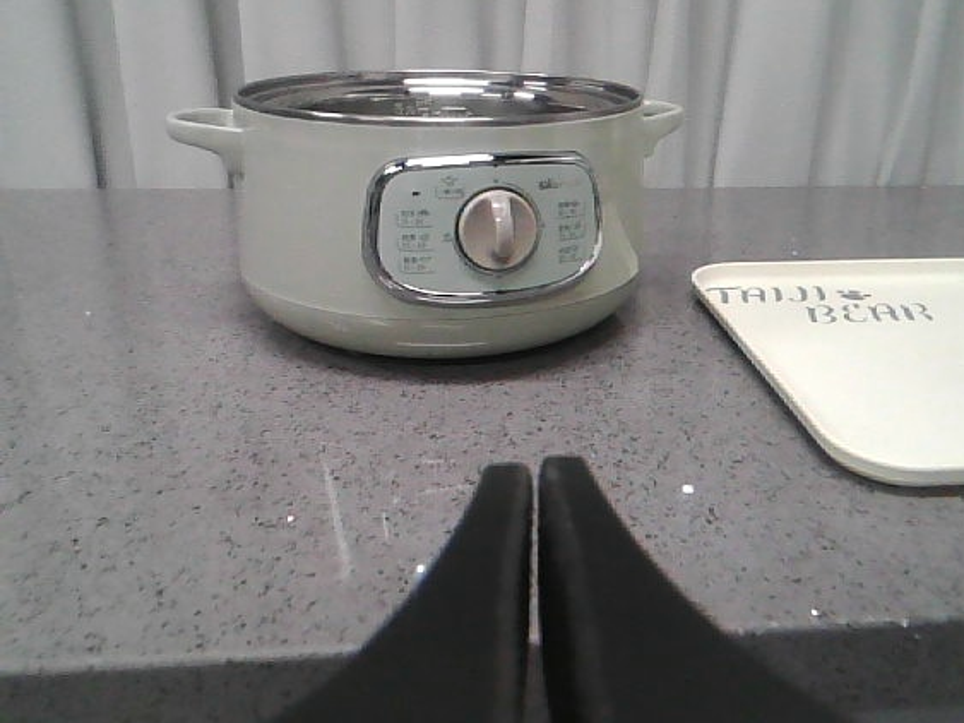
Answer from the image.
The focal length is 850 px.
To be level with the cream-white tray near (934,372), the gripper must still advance 0.30 m.
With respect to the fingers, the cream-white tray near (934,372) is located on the right.
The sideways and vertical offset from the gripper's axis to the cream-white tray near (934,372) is 0.22 m right and 0.13 m down.
